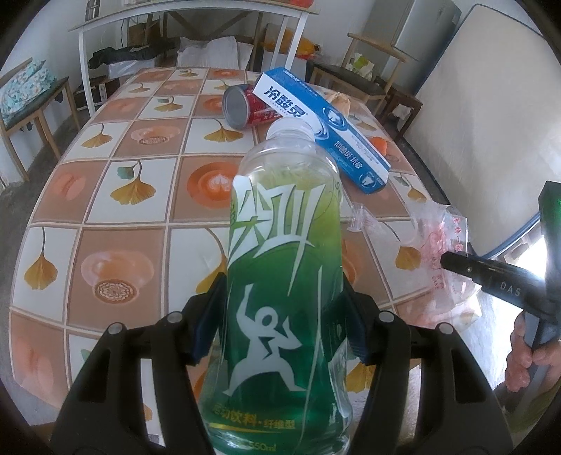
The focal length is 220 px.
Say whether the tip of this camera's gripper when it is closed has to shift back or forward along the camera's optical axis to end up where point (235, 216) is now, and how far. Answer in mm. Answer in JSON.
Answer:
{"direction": "back", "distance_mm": 25}

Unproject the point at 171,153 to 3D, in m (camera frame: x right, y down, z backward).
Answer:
(-0.133, -0.085, -0.226)

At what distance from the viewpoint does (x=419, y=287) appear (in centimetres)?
19.5

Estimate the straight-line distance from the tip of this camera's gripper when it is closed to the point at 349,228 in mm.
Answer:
119

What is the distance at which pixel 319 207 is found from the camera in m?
0.10

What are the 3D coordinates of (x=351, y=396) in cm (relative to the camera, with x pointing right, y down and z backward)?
(5.8, 14.3, -12.8)

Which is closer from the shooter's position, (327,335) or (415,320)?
(327,335)

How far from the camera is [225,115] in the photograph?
27.4 cm

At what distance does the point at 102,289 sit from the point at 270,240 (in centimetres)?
15.0

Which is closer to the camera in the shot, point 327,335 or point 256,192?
point 327,335

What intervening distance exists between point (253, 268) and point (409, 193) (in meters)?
0.31

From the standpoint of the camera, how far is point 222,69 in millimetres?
443

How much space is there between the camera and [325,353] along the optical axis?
0.07m

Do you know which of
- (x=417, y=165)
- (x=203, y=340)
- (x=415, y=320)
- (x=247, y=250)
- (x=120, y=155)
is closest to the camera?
(x=203, y=340)

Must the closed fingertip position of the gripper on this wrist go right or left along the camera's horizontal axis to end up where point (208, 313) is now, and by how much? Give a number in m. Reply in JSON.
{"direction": "left", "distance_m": 0.029}

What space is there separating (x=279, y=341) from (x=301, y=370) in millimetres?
14

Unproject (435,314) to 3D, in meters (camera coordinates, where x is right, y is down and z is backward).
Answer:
(0.173, 0.102, -0.180)

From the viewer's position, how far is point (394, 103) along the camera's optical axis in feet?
3.82

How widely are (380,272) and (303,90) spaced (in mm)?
226

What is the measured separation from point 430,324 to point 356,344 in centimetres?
17.8

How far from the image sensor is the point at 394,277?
19.6cm

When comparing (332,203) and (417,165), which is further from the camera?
(417,165)

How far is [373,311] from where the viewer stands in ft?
0.25

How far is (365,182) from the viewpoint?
0.25m

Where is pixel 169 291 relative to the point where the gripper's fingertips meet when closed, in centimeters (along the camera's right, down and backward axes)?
(-8.4, 1.7, -1.1)

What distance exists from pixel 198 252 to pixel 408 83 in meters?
2.24

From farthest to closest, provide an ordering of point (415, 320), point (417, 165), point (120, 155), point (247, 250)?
point (417, 165)
point (120, 155)
point (415, 320)
point (247, 250)
